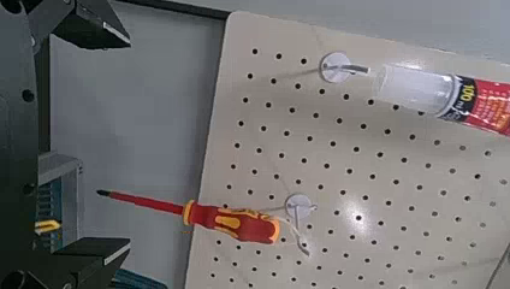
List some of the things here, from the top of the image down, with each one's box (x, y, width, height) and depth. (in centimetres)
- beige pegboard: [186, 12, 324, 277], 32.4 cm
- red screwdriver: [97, 190, 183, 54], 25.7 cm

